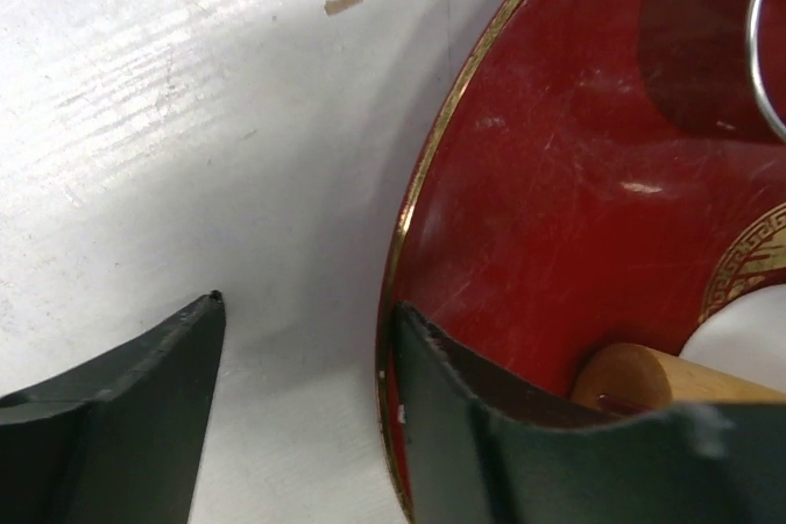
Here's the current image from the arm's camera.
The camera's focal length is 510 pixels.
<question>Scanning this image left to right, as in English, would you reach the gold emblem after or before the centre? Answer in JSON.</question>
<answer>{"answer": "after"}</answer>
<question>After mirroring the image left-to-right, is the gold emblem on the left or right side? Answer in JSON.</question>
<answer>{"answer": "left"}</answer>
